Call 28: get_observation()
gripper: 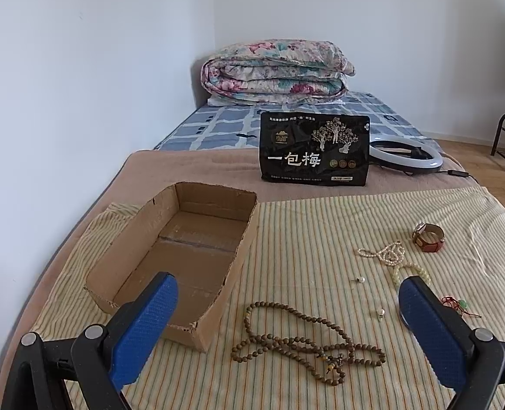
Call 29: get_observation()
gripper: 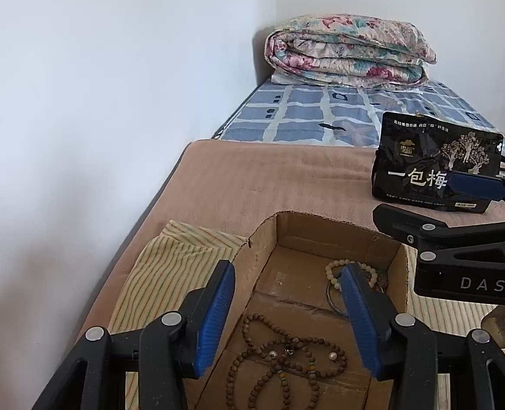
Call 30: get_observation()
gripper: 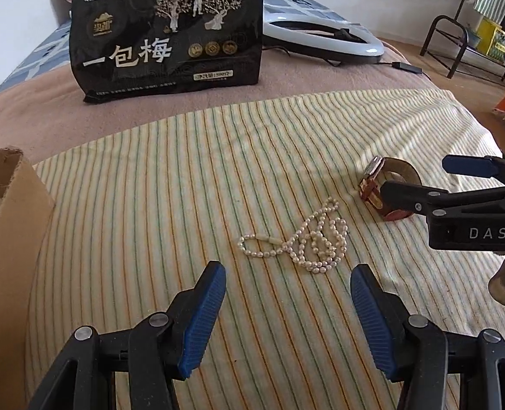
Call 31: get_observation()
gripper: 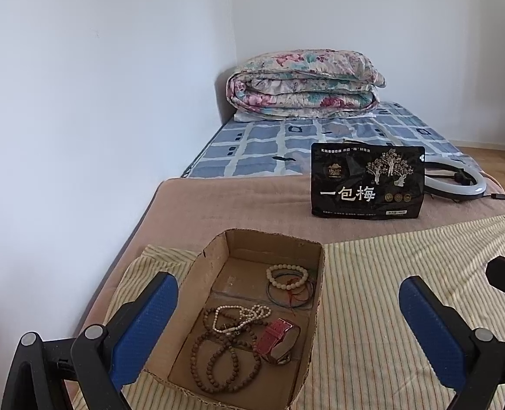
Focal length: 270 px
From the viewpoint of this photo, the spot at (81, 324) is 14.7in away.
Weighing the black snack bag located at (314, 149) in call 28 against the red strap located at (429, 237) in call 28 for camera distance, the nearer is the red strap.
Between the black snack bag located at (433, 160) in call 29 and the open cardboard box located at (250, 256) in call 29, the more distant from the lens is the black snack bag.
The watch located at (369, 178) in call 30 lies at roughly 7.8in from the camera.
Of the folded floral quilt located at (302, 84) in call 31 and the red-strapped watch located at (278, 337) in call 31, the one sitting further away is the folded floral quilt.
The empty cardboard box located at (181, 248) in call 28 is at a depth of 16.4in.
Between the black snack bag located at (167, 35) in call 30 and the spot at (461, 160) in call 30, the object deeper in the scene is the black snack bag located at (167, 35) in call 30.
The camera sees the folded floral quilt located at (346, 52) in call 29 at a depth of 36.4in.
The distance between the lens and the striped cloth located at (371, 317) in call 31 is 12.7in.
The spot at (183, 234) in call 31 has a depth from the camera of 21.1in.
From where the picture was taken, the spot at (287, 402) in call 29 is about 7.9in away.
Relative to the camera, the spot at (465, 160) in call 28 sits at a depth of 54.2in.
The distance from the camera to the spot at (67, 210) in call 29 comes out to 11.4in.
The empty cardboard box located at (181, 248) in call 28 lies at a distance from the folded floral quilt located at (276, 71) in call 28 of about 41.3in.
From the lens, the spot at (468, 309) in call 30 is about 5.9in away.
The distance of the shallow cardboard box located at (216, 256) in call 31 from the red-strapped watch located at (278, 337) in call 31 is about 7.2in.
